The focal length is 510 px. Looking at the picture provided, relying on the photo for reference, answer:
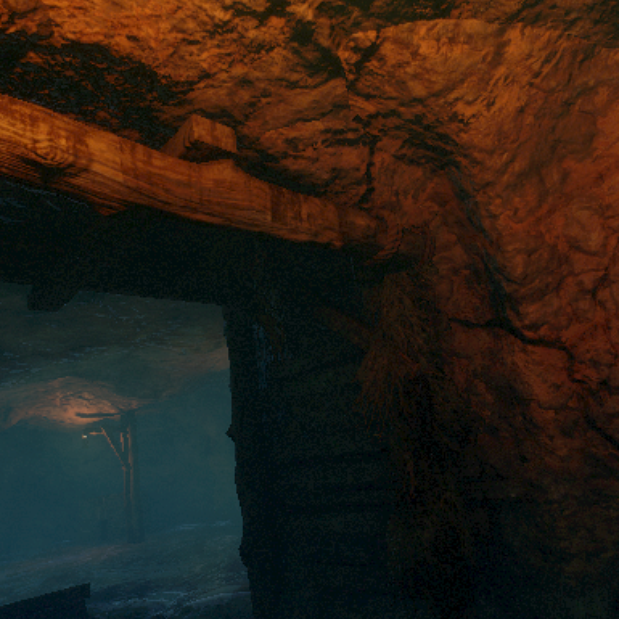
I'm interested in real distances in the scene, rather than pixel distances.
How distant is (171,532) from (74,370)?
32.4 feet

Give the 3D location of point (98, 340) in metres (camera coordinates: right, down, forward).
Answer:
(-3.96, 0.63, 10.20)

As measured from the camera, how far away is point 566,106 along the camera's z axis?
11.7 feet

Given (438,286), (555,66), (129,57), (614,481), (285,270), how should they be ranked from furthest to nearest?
(285,270) > (438,286) > (614,481) > (555,66) > (129,57)

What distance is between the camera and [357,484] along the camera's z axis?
5094 millimetres

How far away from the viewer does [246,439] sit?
609 centimetres

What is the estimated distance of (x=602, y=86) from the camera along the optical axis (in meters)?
3.48

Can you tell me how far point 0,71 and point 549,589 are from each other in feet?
17.1

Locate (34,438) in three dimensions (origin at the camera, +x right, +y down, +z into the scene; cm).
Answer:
(-1215, 586, 2377)

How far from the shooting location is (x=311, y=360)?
576 centimetres

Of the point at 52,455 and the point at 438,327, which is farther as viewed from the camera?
the point at 52,455

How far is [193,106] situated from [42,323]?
6858mm

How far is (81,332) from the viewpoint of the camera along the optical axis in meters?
9.64

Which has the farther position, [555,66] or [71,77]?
[555,66]

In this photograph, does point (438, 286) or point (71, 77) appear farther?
point (438, 286)

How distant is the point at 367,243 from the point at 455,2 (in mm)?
1633

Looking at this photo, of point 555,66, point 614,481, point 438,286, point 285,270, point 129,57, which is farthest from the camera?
point 285,270

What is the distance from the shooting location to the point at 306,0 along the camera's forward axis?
9.57ft

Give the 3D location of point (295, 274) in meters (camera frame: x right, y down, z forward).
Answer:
(-0.14, -0.38, 6.04)

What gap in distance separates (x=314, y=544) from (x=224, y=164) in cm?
435

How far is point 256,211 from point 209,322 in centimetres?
683

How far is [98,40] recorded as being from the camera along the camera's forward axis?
291 cm

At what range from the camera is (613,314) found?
11.8 ft
